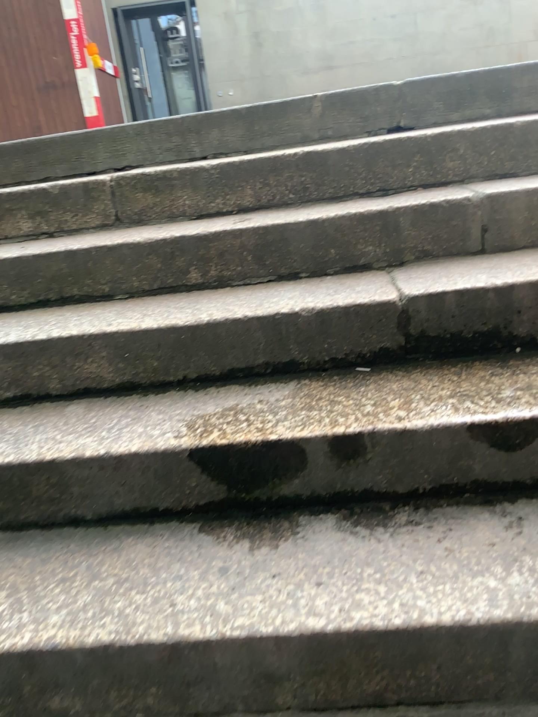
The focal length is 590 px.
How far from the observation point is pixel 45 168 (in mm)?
2244

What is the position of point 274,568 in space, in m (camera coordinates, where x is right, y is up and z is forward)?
(0.01, -0.40, 1.08)

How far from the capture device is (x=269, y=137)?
2172 millimetres

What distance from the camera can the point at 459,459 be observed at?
1.19 m

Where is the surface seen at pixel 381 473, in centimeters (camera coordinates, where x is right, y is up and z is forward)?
(23, -25, 122)

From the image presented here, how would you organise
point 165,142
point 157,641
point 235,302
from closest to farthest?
point 157,641 < point 235,302 < point 165,142

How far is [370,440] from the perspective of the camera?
46.6 inches

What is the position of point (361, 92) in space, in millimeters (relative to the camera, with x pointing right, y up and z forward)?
(341, 938, 2154)

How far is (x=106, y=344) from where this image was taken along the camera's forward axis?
152 centimetres

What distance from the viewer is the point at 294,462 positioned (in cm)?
123

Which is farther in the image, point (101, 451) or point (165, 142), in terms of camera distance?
point (165, 142)

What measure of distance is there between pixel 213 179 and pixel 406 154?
2.06 ft

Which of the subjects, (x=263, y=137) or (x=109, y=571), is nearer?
(x=109, y=571)

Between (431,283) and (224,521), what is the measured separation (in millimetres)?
759

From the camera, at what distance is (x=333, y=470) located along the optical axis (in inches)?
48.3

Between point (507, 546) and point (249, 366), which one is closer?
point (507, 546)

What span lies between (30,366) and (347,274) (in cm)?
89

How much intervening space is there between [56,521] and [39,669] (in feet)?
1.12

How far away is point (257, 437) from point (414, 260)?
760 millimetres

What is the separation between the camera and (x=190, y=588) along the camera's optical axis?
105 cm

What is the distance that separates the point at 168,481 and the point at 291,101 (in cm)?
151

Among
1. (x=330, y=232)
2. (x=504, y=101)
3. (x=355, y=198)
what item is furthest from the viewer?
(x=504, y=101)

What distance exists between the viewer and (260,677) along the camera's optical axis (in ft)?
3.19
